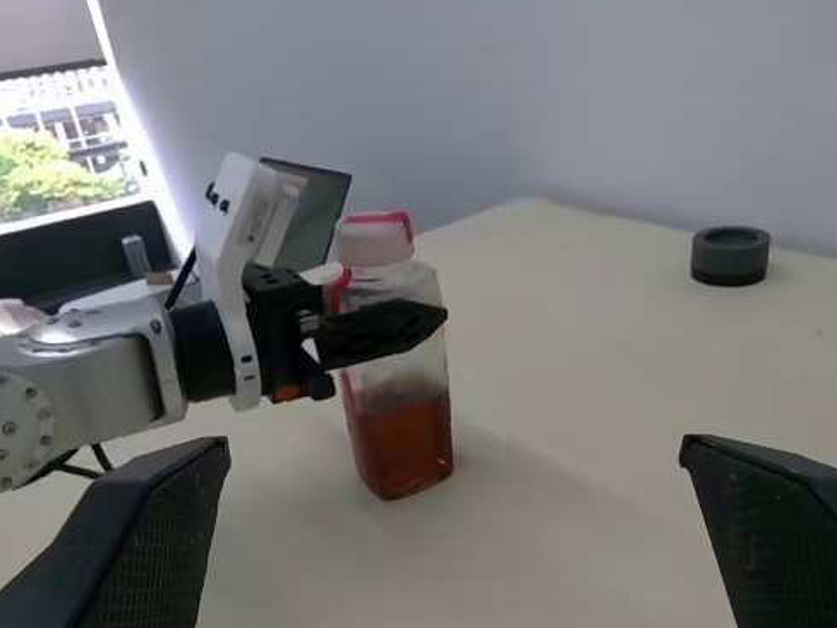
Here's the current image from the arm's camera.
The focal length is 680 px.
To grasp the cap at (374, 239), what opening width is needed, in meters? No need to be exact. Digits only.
0.04
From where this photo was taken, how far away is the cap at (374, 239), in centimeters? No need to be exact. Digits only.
34
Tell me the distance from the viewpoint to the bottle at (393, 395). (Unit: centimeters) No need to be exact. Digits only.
36
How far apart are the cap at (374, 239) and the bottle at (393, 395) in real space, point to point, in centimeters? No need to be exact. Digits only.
8
